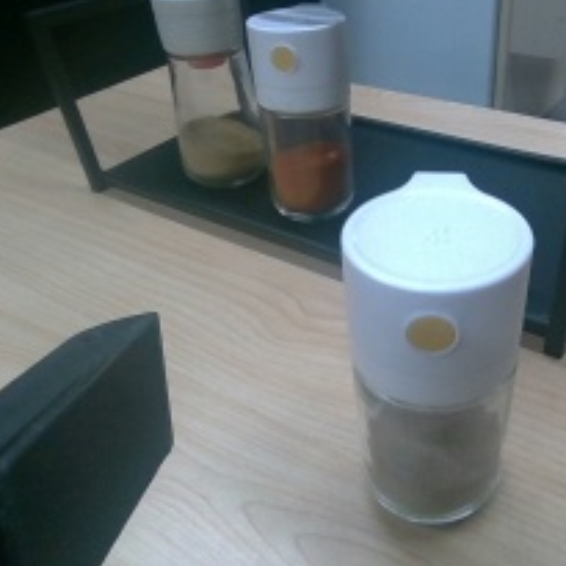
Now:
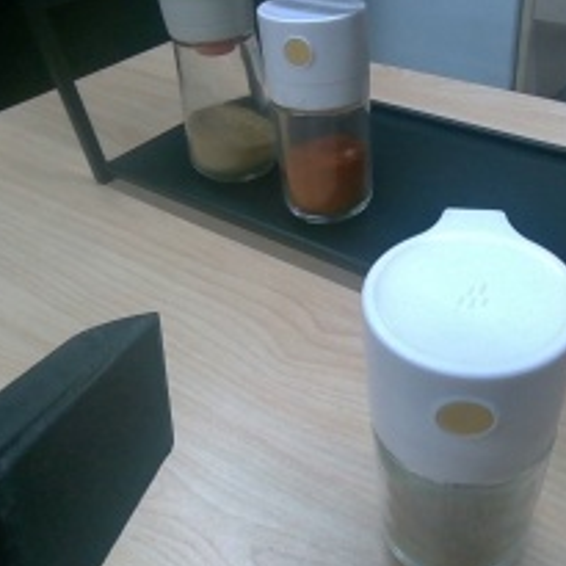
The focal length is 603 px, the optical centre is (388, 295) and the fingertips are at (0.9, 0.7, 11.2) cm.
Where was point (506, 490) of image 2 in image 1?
[471, 412]
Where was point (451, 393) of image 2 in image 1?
[419, 309]
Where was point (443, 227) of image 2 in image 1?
[412, 186]
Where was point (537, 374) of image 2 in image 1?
[490, 290]
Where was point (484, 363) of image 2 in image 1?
[445, 281]
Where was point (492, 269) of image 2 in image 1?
[454, 214]
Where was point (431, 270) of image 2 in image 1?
[402, 216]
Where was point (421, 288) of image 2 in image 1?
[392, 230]
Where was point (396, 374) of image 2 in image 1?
[371, 297]
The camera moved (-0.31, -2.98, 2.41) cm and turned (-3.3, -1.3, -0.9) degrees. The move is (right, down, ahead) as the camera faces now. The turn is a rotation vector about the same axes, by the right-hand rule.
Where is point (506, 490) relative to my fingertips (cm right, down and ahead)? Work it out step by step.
Match in image 1: (471, 412)
Lens distortion: small
With the camera's turn undone = (471, 412) rotated by (3.3, 1.3, 0.9) degrees = (483, 378)
Disparity in y = 378 − 490 = -112 px
Pixels from centre = 378 − 295 = 83 px
Depth = (focal length × move down − pixels from centre × move ahead) / disparity = (603 × (-2.98) − 83 × 2.41) / (-112) = (-1796.94 − 200.03) / (-112) = -1996.97 / (-112) = 17.8 cm
Right of the camera = (x − centre x) × depth / focal length = (506 − 388) × 17.8 / 603 = 3.5 cm
Down from the camera = (y − centre y) × depth / focal length = (490 − 295) × 17.8 / 603 = 5.8 cm
From the fingertips = (right, down, depth) − fingertips = (3.5, 5.8, 17.8) − (0.9, 0.7, 11.2) = (2.6, 5.1, 6.6) cm
Is that point where the fingertips would close? no
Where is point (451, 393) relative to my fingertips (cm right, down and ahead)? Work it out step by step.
Match in image 1: (419, 309)
Lens distortion: small
With the camera's turn undone = (419, 309) rotated by (3.3, 1.3, 0.9) degrees = (433, 275)
Disparity in y = 275 − 393 = -118 px
Pixels from centre = 275 − 295 = -20 px
Depth = (focal length × move down − pixels from centre × move ahead) / disparity = (603 × (-2.98) − (-20) × 2.41) / (-118) = (-1796.94 − (-48.2)) / (-118) = -1748.74 / (-118) = 14.8 cm
Right of the camera = (x − centre x) × depth / focal length = (451 − 388) × 14.8 / 603 = 1.5 cm
Down from the camera = (y − centre y) × depth / focal length = (393 − 295) × 14.8 / 603 = 2.4 cm
From the fingertips = (right, down, depth) − fingertips = (1.5, 2.4, 14.8) − (0.9, 0.7, 11.2) = (0.6, 1.7, 3.6) cm
Is that point where the fingertips would close? no
